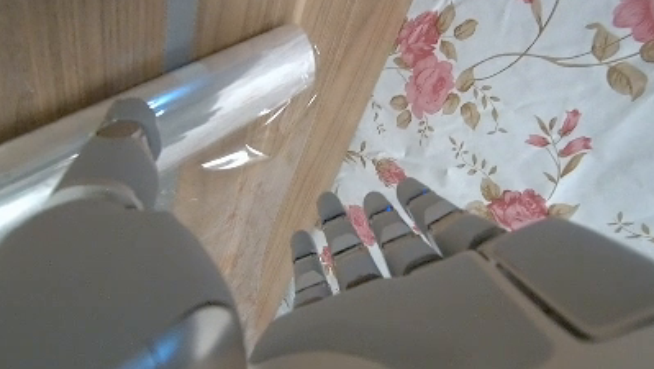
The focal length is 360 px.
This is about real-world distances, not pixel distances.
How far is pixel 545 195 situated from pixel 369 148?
20.1cm

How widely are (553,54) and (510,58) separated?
0.034 metres

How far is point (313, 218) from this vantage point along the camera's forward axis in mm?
552

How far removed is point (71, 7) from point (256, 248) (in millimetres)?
328

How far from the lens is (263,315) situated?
0.634m

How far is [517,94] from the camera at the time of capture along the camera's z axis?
1.179 feet

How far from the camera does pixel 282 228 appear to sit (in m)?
0.484

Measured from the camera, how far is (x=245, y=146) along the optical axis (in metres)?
0.315

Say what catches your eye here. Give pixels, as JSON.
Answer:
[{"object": "cling film roll", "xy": [40, 195]}]

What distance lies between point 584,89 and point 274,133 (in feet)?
0.899

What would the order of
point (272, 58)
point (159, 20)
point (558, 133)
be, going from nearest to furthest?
point (159, 20) → point (272, 58) → point (558, 133)

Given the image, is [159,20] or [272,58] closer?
[159,20]

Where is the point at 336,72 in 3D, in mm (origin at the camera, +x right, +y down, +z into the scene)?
(9, -102, 366)

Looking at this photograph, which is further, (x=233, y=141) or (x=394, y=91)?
(x=394, y=91)

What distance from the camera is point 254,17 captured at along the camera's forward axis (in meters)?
0.246

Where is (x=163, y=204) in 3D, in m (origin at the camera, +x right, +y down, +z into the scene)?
(-0.128, 0.014, 0.279)

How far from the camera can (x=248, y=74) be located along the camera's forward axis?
8.93 inches

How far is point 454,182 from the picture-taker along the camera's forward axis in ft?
1.384
